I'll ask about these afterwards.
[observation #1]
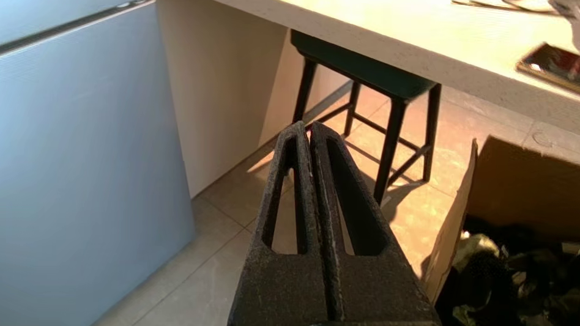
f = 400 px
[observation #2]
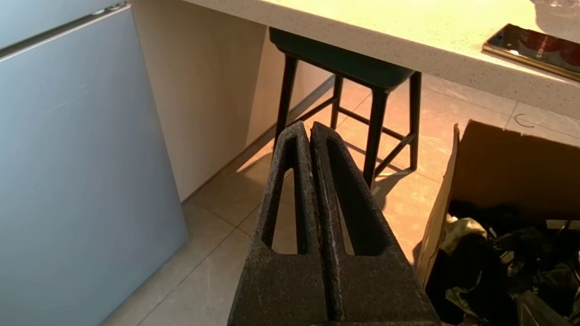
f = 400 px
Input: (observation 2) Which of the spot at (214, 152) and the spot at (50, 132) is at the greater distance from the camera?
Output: The spot at (214, 152) is more distant.
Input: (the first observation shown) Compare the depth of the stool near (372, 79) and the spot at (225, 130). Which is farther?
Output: Looks like the spot at (225, 130).
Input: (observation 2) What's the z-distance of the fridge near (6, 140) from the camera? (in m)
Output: 0.64 m from the camera.
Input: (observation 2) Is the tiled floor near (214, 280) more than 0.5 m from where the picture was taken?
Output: yes
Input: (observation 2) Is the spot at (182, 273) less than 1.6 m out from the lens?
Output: yes
